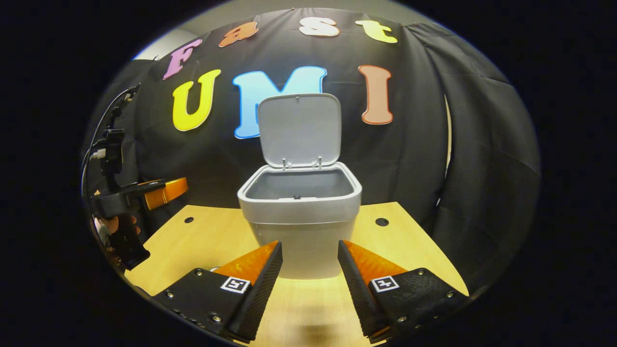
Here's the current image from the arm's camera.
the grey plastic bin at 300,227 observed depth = 230 mm
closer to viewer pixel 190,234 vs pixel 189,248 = pixel 189,248
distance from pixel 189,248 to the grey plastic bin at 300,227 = 486 mm
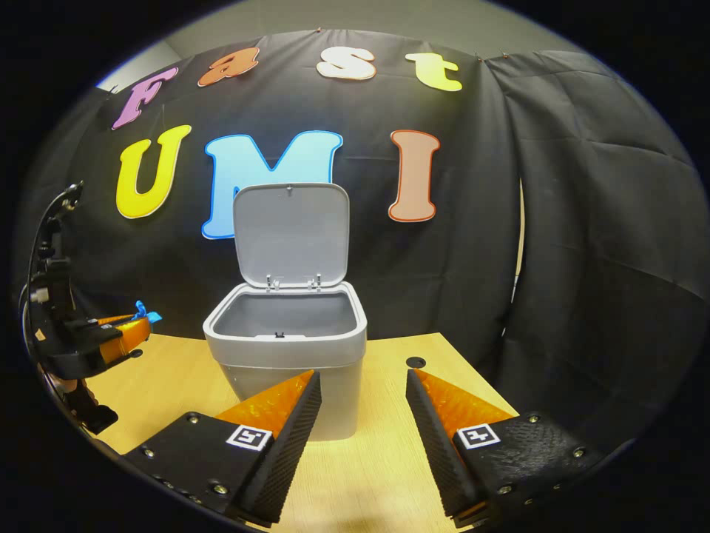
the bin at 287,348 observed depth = 228 mm
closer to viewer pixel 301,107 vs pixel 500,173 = pixel 301,107
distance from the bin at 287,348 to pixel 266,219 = 222 mm
